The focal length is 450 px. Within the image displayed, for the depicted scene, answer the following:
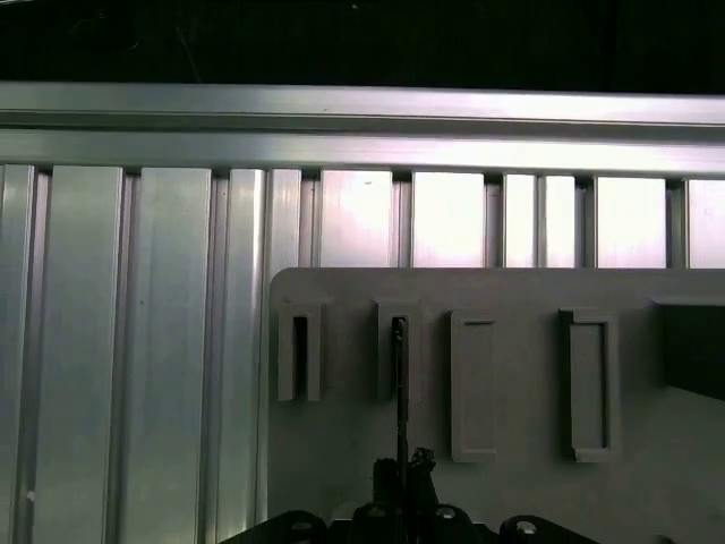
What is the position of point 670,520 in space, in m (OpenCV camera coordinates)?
(0.127, 0.100, 0.182)

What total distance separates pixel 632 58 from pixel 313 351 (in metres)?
1.128

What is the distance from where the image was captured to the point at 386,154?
0.631ft

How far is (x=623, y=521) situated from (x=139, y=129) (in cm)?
26.2

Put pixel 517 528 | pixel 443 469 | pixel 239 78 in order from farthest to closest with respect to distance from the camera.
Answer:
pixel 239 78, pixel 443 469, pixel 517 528

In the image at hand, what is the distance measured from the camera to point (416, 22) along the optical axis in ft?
3.153

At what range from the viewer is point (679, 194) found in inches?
7.68

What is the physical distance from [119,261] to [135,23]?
1015 mm

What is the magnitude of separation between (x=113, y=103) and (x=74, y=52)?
1.007 metres

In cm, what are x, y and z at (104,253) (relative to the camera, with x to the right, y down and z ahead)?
(-10.9, -1.1, 19.1)

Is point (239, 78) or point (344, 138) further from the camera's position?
point (239, 78)

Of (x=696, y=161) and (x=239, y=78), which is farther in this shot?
(x=239, y=78)

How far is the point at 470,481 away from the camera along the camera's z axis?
0.599ft

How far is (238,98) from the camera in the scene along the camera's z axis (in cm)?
19.1

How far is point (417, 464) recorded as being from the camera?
0.146m

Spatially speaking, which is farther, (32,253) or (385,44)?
(385,44)

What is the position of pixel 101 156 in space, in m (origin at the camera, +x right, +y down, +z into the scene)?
(-0.112, -0.052, 0.191)

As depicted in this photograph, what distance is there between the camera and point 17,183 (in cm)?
19.2

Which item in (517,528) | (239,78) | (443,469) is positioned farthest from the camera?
(239,78)

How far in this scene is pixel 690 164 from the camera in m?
0.194

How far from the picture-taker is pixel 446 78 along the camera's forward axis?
0.956 m

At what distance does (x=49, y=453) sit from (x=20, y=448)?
0.041 ft

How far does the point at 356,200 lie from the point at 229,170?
0.184 ft
